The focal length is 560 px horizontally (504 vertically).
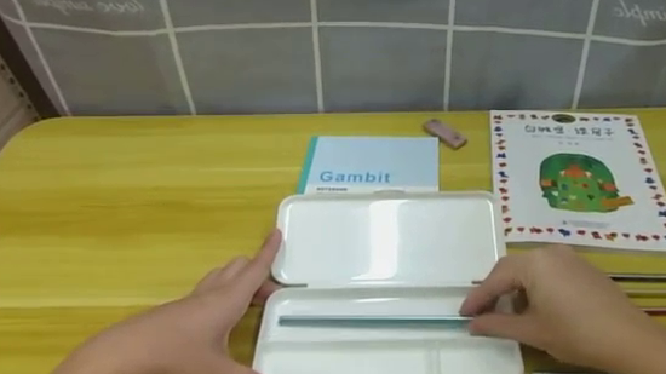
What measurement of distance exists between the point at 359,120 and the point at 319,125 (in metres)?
0.05

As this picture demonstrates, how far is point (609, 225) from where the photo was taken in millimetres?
513

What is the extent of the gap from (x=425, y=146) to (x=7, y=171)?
0.45 m

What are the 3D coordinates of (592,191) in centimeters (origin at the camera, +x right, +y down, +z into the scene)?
(25.7, 0.7, 54.2)

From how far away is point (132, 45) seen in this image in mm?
650

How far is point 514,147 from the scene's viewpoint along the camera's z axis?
0.60 metres

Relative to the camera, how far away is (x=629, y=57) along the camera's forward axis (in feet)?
1.92

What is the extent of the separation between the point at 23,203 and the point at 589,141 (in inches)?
23.25

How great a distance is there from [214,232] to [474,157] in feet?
0.90

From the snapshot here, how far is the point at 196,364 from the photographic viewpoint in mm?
417

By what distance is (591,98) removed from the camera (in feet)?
2.07

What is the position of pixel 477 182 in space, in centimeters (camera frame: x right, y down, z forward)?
(14.8, -0.4, 57.2)

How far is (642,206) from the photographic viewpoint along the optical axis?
1.713 ft

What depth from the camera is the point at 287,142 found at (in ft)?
2.15

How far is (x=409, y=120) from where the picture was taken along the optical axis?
65.9cm

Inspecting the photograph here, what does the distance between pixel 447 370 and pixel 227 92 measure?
42.9 cm

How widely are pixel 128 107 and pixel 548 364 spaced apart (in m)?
0.57

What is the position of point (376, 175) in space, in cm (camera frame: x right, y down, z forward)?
(4.6, -1.3, 60.0)
